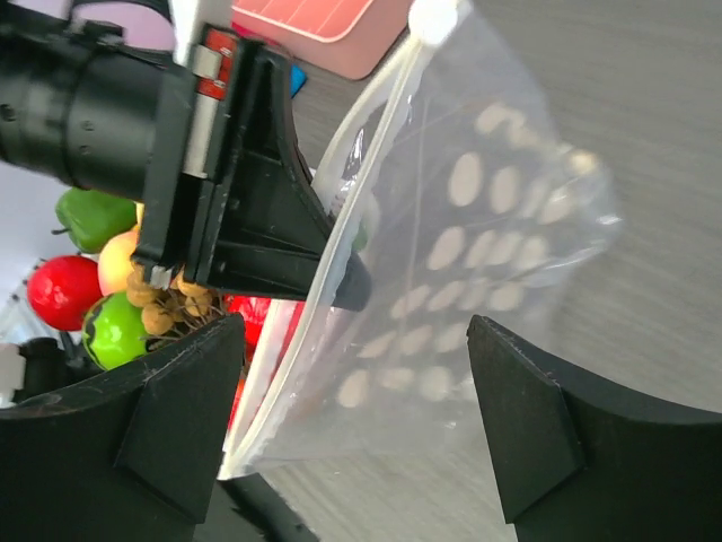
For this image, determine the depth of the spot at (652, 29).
0.463 m.

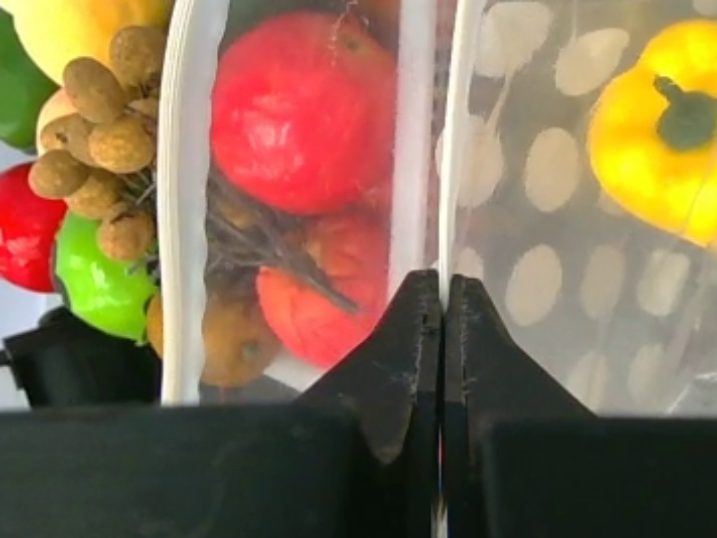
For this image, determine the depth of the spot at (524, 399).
0.085 m.

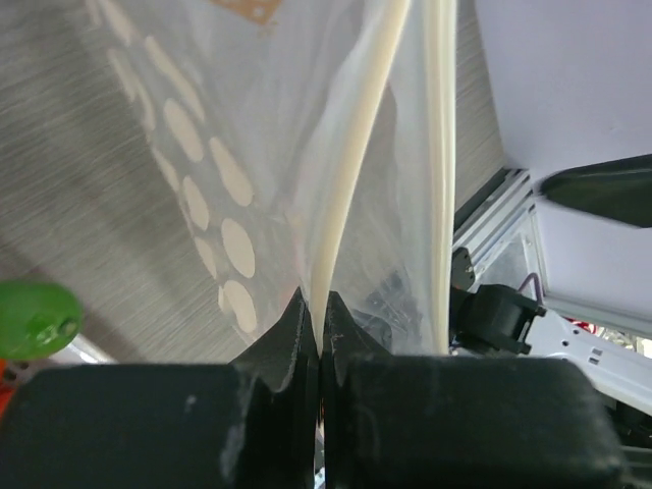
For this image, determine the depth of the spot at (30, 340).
0.150 m.

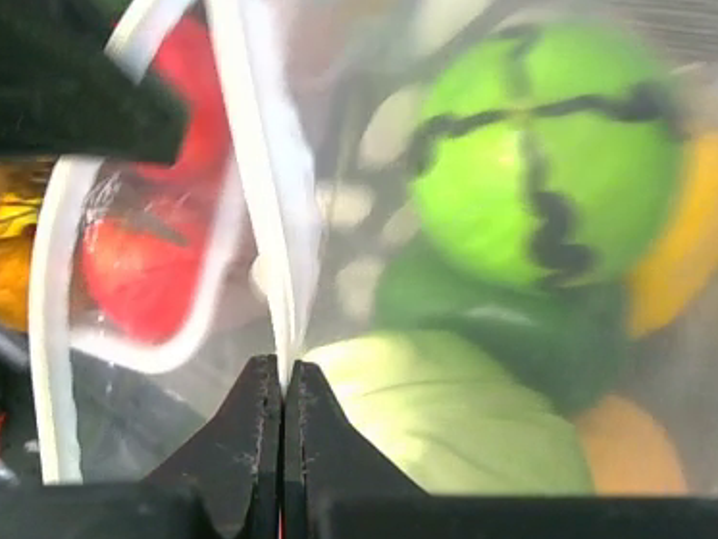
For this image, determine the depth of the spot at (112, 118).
0.200 m.

